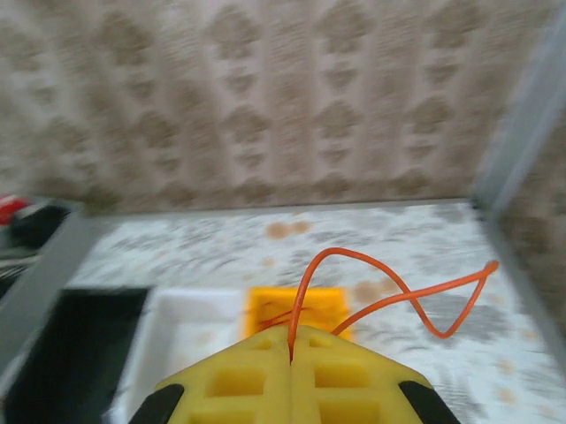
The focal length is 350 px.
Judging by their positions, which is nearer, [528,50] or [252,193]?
[528,50]

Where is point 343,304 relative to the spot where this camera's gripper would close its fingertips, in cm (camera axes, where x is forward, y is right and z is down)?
(31.4, 6.7, 7.4)

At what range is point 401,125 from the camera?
0.541 m

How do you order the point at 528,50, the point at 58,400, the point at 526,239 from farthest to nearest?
the point at 526,239, the point at 528,50, the point at 58,400

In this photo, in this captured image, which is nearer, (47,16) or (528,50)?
(47,16)

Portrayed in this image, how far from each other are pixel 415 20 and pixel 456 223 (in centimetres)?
33.0

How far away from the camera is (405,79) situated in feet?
1.597

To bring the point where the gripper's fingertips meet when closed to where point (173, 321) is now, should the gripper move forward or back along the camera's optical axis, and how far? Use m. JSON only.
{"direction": "forward", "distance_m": 0.378}

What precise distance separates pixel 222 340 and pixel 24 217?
14.08 inches

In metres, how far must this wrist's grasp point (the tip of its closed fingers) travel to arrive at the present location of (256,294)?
0.333

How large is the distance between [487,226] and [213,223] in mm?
471

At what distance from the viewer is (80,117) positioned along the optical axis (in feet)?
1.692

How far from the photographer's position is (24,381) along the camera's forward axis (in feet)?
1.195

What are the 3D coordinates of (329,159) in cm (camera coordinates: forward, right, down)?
(58.5, 7.4, -8.8)

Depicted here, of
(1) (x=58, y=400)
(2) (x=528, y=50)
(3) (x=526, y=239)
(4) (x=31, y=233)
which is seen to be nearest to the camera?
(1) (x=58, y=400)

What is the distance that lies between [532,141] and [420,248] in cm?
23.3

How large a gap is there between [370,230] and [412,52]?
0.277m

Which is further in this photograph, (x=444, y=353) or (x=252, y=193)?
(x=252, y=193)

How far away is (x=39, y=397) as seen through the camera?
378 mm

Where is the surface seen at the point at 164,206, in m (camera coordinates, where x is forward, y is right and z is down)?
(0.650, -0.227, -0.010)

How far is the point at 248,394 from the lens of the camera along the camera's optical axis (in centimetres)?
7.3

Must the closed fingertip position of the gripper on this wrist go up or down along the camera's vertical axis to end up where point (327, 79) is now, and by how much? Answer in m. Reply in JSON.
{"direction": "up", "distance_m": 0.221}

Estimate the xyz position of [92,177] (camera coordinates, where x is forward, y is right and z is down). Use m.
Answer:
(0.597, -0.336, -0.059)

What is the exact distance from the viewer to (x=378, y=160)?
0.589 m

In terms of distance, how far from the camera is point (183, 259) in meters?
0.560

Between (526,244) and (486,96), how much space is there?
0.813 feet

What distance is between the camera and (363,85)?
19.32 inches
